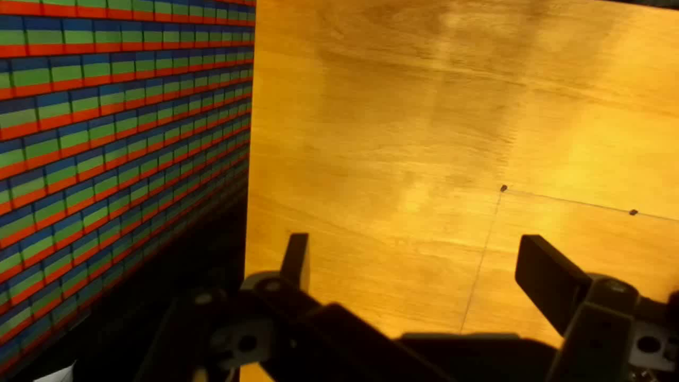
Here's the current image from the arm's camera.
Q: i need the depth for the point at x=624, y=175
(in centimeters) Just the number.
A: 30.0
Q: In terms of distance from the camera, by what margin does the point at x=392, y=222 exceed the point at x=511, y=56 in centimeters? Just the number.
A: 6.7
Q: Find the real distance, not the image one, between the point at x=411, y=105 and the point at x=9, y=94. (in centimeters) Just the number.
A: 40.9
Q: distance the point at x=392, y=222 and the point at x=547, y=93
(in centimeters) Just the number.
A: 15.8
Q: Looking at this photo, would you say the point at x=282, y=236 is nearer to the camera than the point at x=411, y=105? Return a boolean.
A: False
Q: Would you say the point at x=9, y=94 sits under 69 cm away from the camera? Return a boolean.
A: True
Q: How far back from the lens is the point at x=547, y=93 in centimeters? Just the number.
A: 28.7
